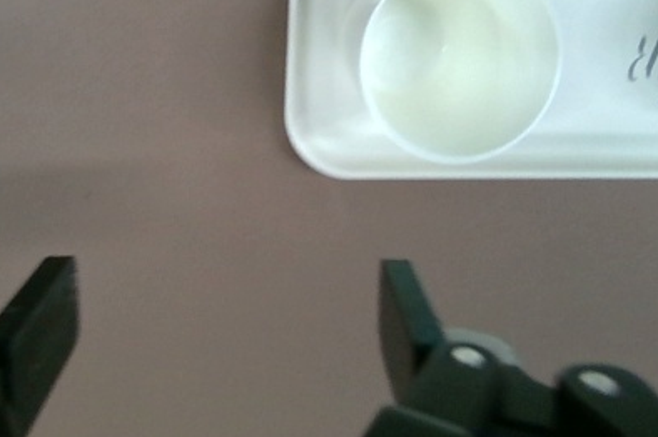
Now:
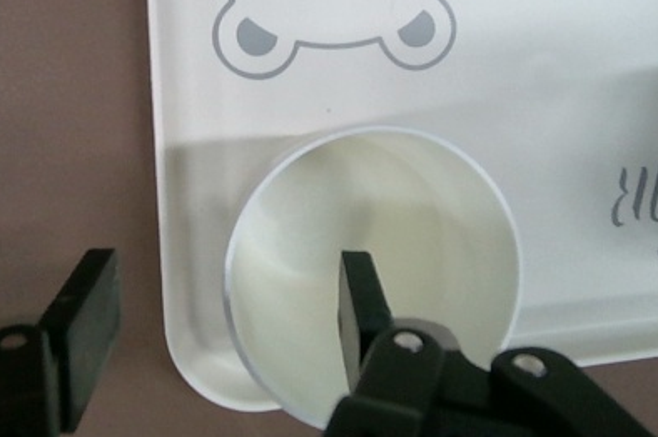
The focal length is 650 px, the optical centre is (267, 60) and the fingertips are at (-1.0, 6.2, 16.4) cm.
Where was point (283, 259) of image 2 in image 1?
[377, 74]
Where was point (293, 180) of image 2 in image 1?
[391, 15]
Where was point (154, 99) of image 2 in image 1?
out of view
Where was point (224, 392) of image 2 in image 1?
[328, 163]
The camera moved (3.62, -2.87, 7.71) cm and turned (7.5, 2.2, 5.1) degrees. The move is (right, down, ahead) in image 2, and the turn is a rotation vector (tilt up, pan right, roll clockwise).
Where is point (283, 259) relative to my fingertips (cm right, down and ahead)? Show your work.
Same point in image 1: (377, 74)
Lens distortion: small
Without the rotation = (377, 74) rotated by (-7.5, -2.2, -5.1) degrees = (357, 151)
Disparity in y = 151 - 259 = -108 px
Pixels from centre = 151 - 60 = 91 px
Depth = (focal length * move down - pixels from centre * move ahead) / disparity = (650 * (-2.87) - 91 * 7.71) / (-108) = (-1865.5 - 701.61) / (-108) = -2567.11 / (-108) = 23.8 cm
Right of the camera = (x - centre x) * depth / focal length = (283 - 267) * 23.8 / 650 = 0.6 cm
Down from the camera = (y - centre y) * depth / focal length = (259 - 60) * 23.8 / 650 = 7.3 cm
From the fingertips = (right, down, depth) - fingertips = (0.6, 7.3, 23.8) - (-1.0, 6.2, 16.4) = (1.6, 1.1, 7.4) cm
If I closed now, would that point be between the fingertips? no
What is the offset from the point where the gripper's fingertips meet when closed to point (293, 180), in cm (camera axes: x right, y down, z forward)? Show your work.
Same point in image 1: (391, 15)
Lens distortion: small
Without the rotation = (391, 15) rotated by (-7.5, -2.2, -5.1) degrees = (364, 90)
Disparity in y = 90 - 180 = -90 px
Pixels from centre = 90 - 60 = 30 px
Depth = (focal length * move down - pixels from centre * move ahead) / disparity = (650 * (-2.87) - 30 * 7.71) / (-90) = (-1865.5 - 231.3) / (-90) = -2096.8 / (-90) = 23.3 cm
Right of the camera = (x - centre x) * depth / focal length = (293 - 267) * 23.3 / 650 = 0.9 cm
Down from the camera = (y - centre y) * depth / focal length = (180 - 60) * 23.3 / 650 = 4.3 cm
From the fingertips = (right, down, depth) - fingertips = (0.9, 4.3, 23.3) - (-1.0, 6.2, 16.4) = (1.9, -1.9, 6.9) cm
If I closed now, would that point be between the fingertips? no
